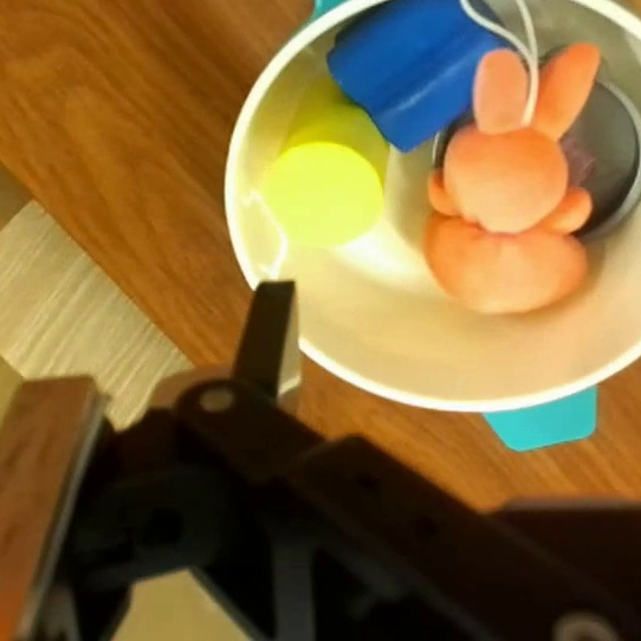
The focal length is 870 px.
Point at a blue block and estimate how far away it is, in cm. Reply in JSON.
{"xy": [410, 47], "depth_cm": 21.8}
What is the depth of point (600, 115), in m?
0.258
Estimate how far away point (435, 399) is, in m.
0.251
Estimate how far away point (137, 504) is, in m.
0.111
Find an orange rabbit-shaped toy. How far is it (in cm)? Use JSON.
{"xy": [505, 258], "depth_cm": 24.8}
